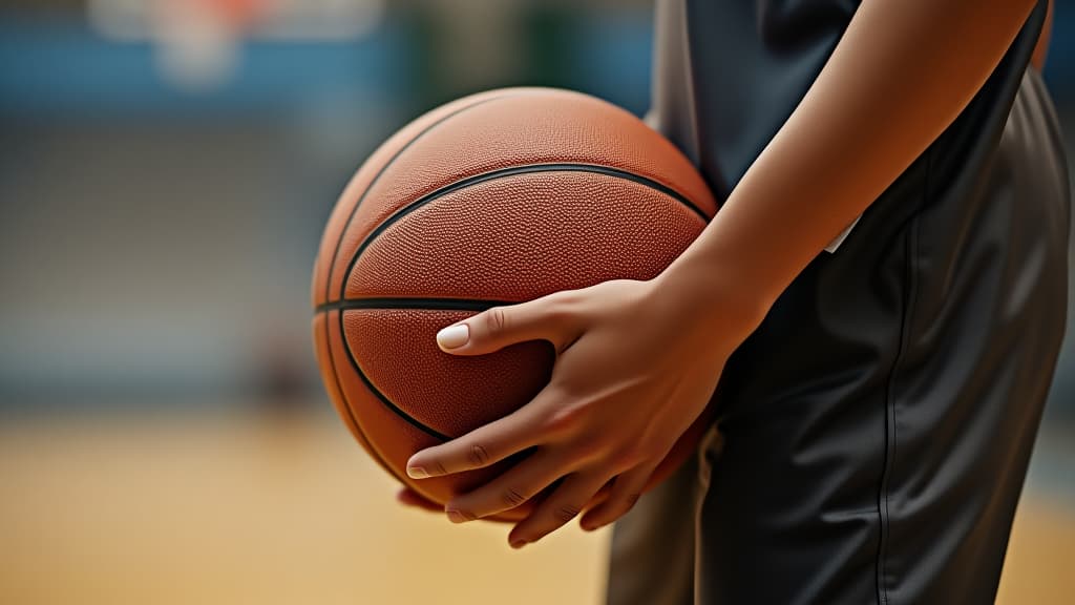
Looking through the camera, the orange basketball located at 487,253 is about 86.1 cm away.
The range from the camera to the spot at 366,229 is 92.1 cm.
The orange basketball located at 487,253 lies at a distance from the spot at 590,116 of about 12.4 cm.
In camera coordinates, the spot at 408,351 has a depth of 87.7 cm.
